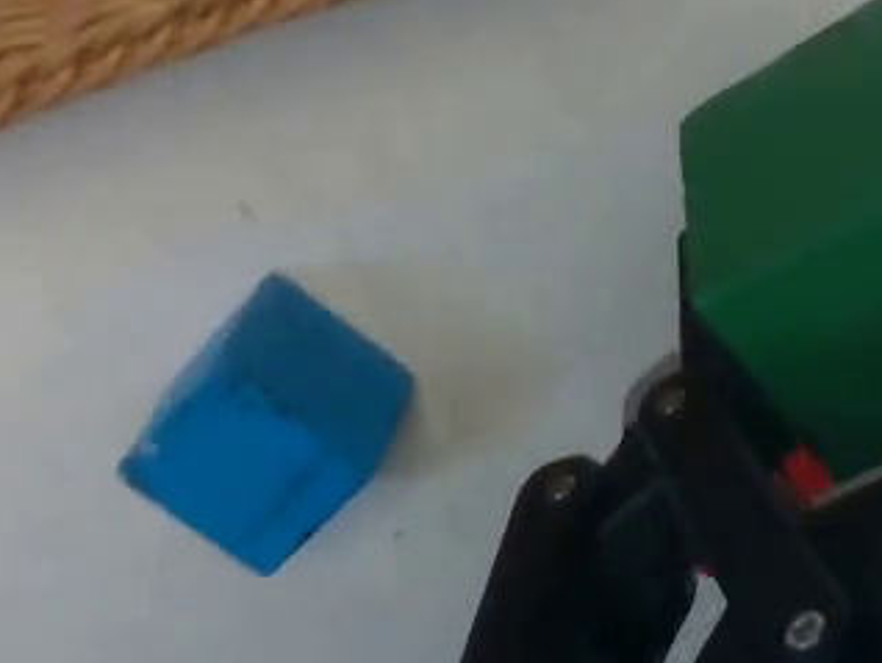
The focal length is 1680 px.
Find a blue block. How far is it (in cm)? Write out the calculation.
Position in the image: (270, 428)
Opposite edges: (198, 529), (348, 329)
Apparent size = sqrt((348 - 198)^2 + (529 - 329)^2) = 250 px
True size: about 6.6 cm
Depth = focal length * true size / apparent size = 1680 * 6.6 / 250 = 44.4 cm
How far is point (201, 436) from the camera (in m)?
0.427
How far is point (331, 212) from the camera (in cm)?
44.4
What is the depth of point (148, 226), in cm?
45.1
